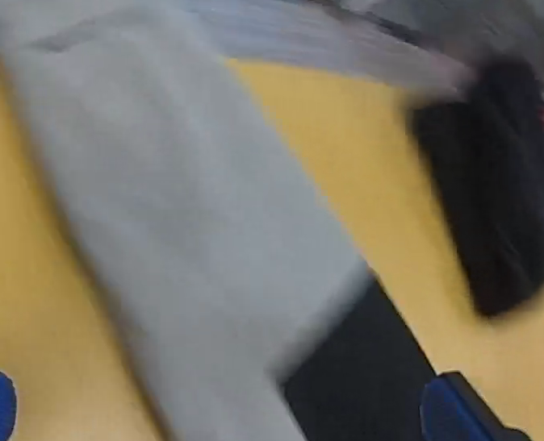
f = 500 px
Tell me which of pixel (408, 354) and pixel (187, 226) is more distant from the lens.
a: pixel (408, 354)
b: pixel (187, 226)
a
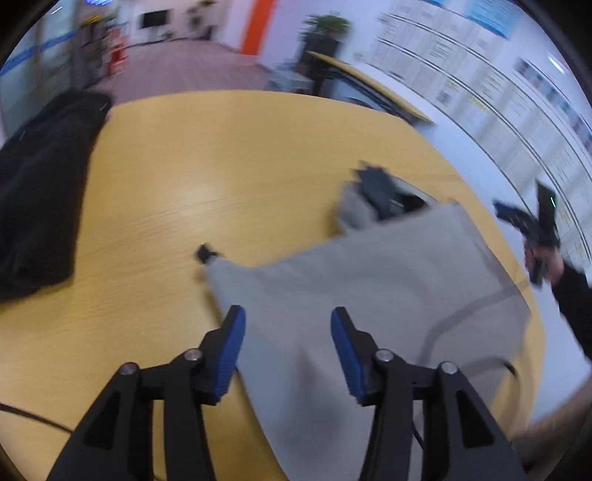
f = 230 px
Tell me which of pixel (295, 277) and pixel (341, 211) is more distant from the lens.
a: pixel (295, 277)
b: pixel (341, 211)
b
